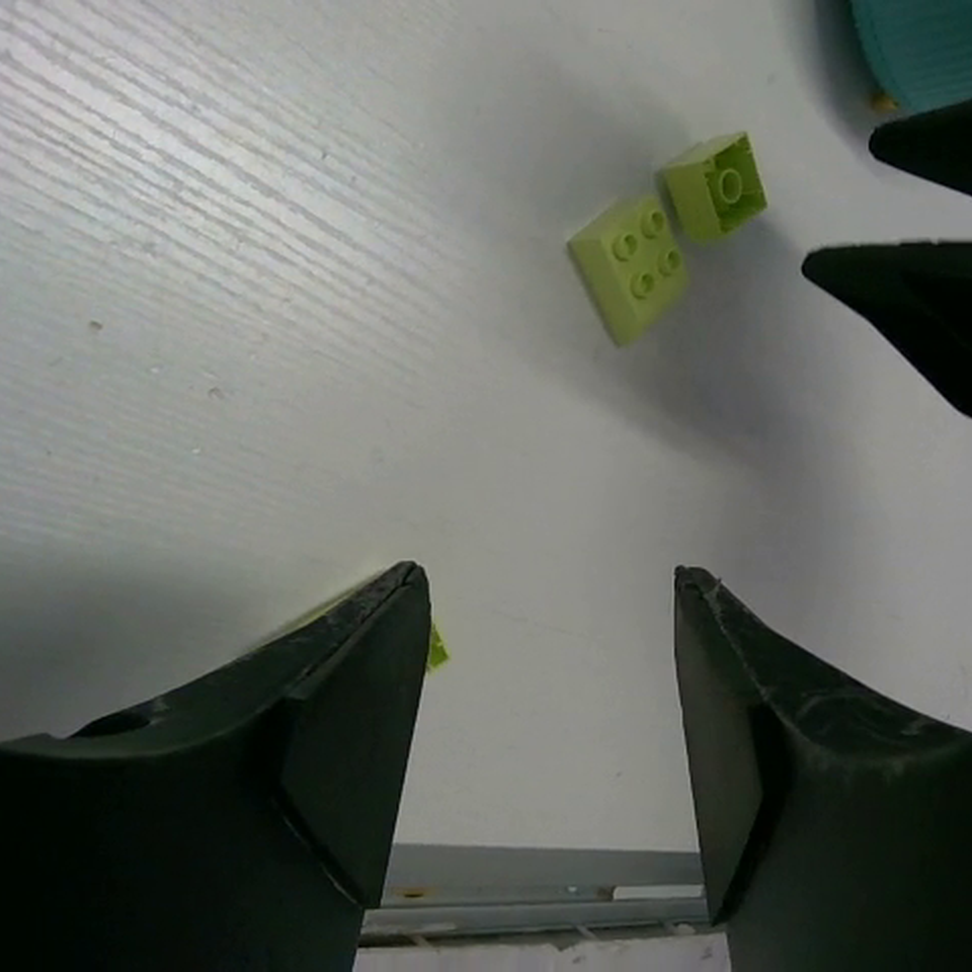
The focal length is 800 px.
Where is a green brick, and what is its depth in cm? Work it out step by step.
Pixel: (626, 254)
Edge pixels: (608, 210), (657, 319)
Size in pixels = √((657 - 608)² + (319 - 210)²) = 120 px
Actual size ≈ 4.4 cm
Distance from the camera = focal length × actual size / size in pixels = 800 × 4.4 / 120 = 29.3 cm
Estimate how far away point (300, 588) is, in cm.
25.5
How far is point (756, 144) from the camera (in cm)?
34.8
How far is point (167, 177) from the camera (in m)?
0.212
